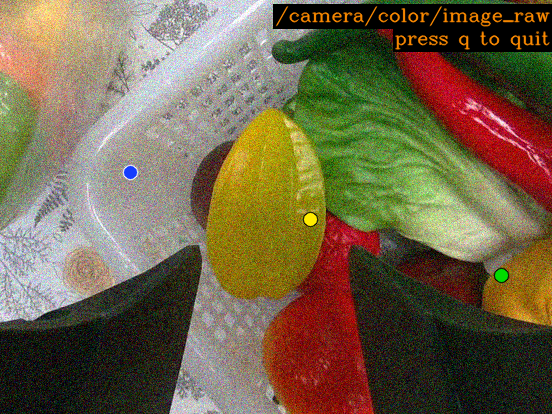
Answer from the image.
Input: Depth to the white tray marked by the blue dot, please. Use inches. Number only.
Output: 6.7
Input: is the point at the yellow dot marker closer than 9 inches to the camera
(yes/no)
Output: Yes.
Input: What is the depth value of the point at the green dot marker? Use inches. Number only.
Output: 6.9
